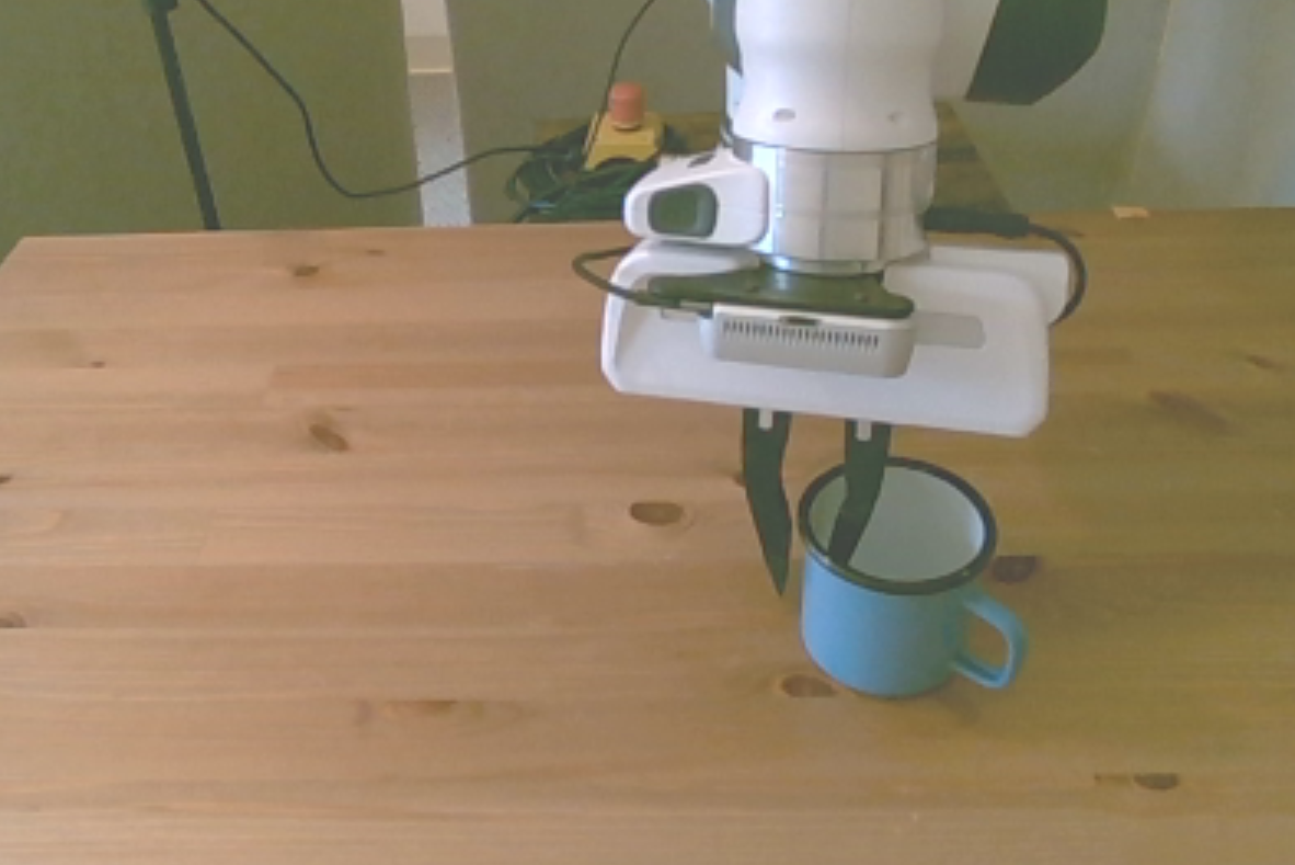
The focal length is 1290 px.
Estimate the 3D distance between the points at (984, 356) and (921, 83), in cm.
11.9
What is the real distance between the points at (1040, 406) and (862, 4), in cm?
18.7
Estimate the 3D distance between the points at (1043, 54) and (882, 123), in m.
0.113
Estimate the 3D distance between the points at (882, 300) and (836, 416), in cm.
6.1
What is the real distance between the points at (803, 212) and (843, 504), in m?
0.149
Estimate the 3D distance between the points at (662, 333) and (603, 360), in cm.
3.1
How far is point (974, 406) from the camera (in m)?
0.554
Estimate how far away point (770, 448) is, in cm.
59.6
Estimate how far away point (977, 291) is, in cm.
53.9
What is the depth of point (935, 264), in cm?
54.4
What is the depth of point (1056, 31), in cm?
56.9
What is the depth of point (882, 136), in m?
0.513
